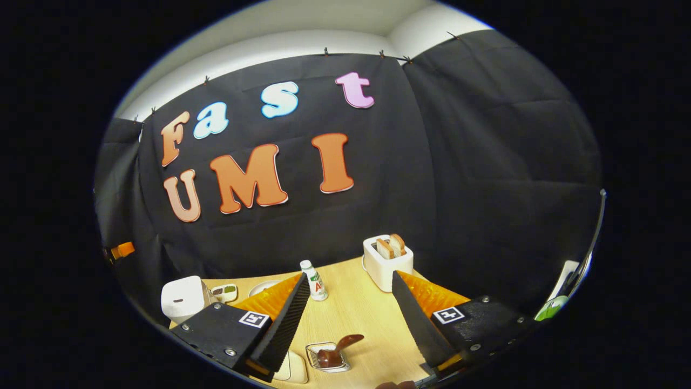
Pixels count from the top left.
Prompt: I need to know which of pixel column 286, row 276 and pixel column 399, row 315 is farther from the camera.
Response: Pixel column 286, row 276

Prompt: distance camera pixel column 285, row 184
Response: Approximately 74.5 cm

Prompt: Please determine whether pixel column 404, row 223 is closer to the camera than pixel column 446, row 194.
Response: No

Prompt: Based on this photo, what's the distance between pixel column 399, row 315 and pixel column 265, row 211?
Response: Approximately 71.8 cm

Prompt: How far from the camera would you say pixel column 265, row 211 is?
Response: Approximately 73.9 cm

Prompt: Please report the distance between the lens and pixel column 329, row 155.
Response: Approximately 77.3 cm

